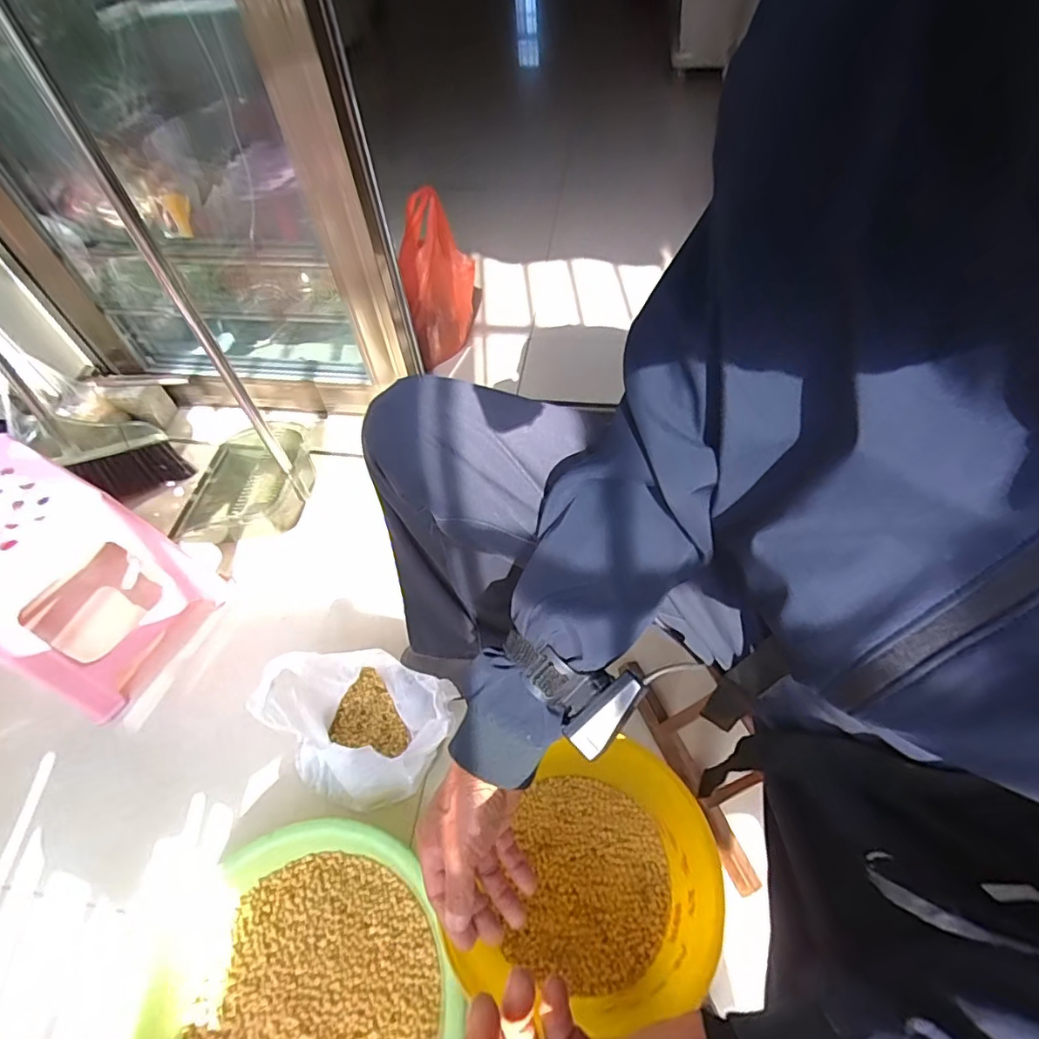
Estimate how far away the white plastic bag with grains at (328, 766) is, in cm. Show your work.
Edge pixels: (262, 674), (431, 762)
True size ≈ 25.4 cm
Size in the image = sqrt((431 - 262)^2 + (762 - 674)^2) = 191 px
Focal length ≈ 540 px
Distance from the camera = focal length * true size / size in the image = 540 * 25.4 / 191 = 71.8 cm
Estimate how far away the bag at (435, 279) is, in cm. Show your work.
Edge pixels: (419, 188), (460, 351)
True size ≈ 37.5 cm
Size in the image = sqrt((460 - 419)^2 + (351 - 188)^2) = 168 px
Distance from the camera = focal length * true size / size in the image = 540 * 37.5 / 168 = 120.5 cm
